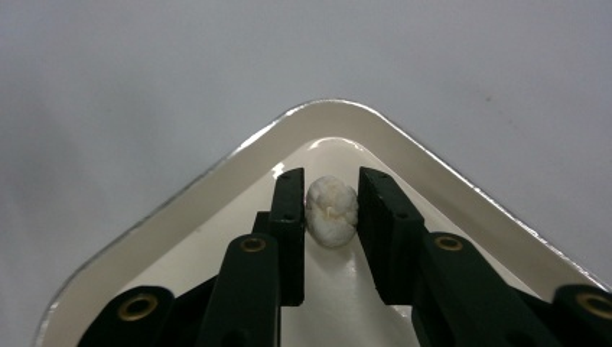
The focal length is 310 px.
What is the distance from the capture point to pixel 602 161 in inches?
4.95

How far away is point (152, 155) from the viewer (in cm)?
15.3

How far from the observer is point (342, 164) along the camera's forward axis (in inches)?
5.36

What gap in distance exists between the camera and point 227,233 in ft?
0.420

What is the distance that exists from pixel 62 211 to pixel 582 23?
271 millimetres

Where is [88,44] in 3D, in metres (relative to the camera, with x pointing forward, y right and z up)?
(0.198, -0.138, 0.082)

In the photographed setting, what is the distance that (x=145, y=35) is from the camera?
0.644 ft

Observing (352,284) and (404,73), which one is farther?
(404,73)

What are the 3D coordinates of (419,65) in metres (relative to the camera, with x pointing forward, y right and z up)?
(0.159, 0.058, 0.055)

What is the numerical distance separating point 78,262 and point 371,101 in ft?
0.487

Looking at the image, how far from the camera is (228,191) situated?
13.1cm

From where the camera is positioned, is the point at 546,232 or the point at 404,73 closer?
the point at 546,232

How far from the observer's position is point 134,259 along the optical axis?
0.392 ft

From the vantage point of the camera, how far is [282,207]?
0.260ft

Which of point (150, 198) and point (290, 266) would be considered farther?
point (150, 198)

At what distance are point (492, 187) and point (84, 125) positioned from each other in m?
0.201

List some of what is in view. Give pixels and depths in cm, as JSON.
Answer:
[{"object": "marshmallow", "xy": [332, 211], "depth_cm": 9.2}]

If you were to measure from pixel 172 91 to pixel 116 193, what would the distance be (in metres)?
0.061
